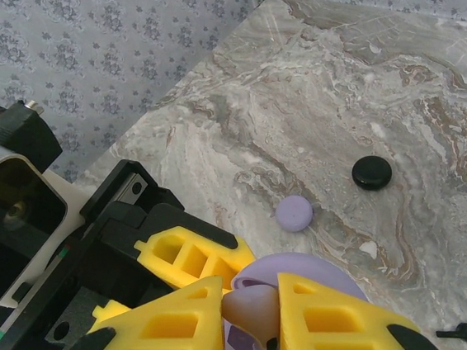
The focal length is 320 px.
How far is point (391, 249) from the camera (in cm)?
37.2
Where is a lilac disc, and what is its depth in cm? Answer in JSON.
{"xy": [295, 214], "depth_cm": 41.9}
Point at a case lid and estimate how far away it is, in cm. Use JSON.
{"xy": [316, 270], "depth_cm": 10.2}
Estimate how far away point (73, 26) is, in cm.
58.7
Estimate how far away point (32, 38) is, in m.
0.55
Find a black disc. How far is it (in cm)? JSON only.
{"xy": [371, 173], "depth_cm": 41.1}
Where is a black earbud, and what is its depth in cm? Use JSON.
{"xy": [456, 333], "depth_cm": 30.5}
